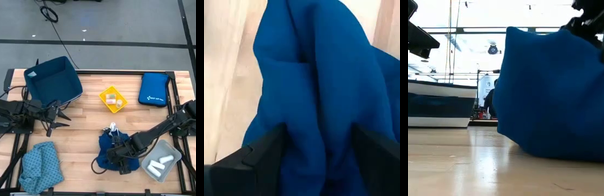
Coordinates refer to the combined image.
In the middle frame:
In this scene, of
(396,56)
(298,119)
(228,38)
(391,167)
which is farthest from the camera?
(228,38)

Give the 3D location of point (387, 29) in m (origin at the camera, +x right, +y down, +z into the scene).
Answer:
(0.088, -0.070, 0.177)

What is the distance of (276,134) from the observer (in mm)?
84

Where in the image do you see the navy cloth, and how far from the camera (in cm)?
(318, 109), 10.6 cm

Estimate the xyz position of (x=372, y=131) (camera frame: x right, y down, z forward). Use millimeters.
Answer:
(37, 18, 91)

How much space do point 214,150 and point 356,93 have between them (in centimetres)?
17.1

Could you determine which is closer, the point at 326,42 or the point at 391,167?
the point at 391,167

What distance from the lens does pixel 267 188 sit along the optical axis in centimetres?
7.0

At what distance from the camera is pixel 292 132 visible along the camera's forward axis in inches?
4.00

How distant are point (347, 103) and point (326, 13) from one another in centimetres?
5.8

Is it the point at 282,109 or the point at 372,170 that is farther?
the point at 282,109

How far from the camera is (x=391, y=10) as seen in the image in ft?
0.58

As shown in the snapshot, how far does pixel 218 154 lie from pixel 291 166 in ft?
0.43

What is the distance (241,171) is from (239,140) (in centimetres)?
15.9

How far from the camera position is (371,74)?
0.11 m

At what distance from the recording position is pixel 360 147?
0.10 meters

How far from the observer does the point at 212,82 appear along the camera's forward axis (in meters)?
0.20

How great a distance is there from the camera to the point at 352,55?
10.7 cm
